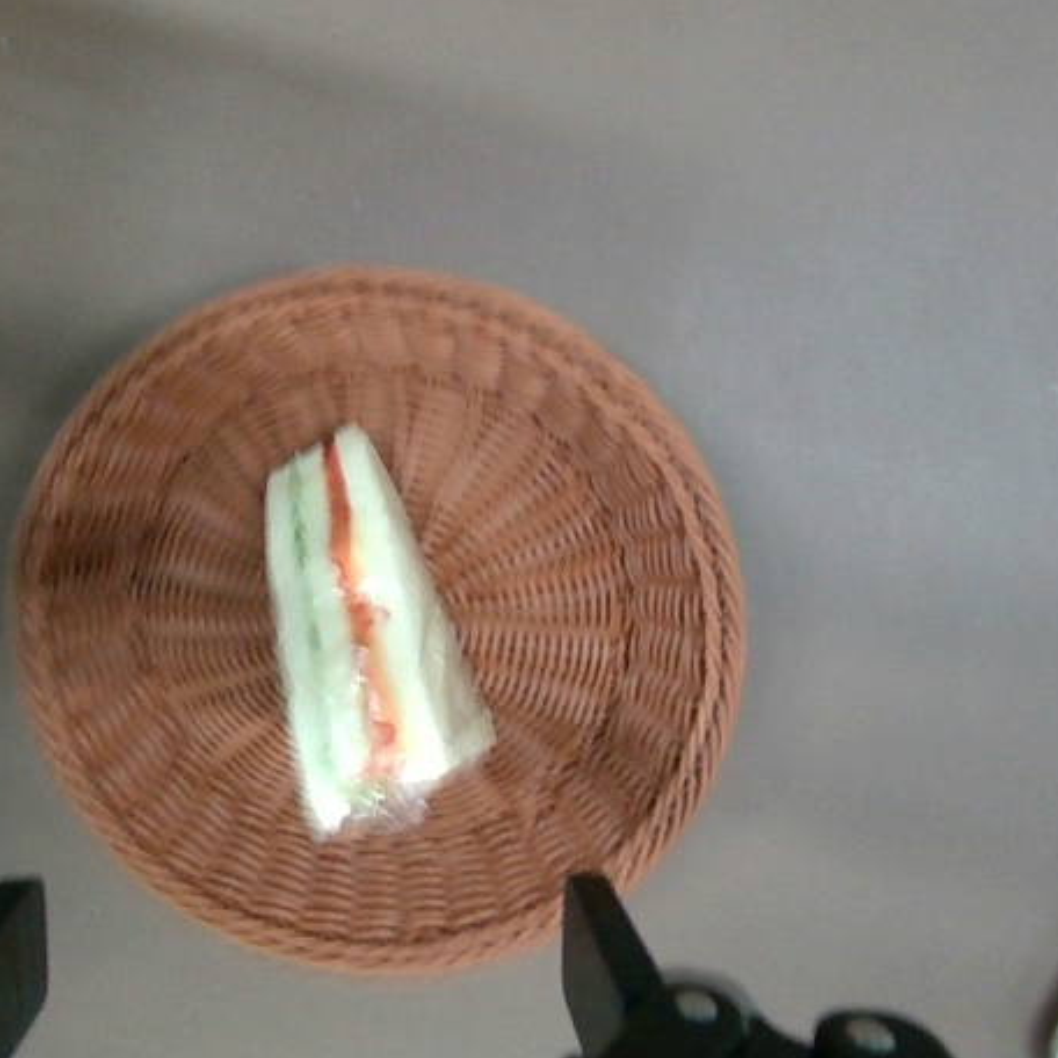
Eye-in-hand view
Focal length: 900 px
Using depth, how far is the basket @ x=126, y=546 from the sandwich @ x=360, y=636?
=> 13.8cm
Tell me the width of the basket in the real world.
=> 28.8cm
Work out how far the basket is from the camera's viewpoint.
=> 38.9cm
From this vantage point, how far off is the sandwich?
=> 30.9cm
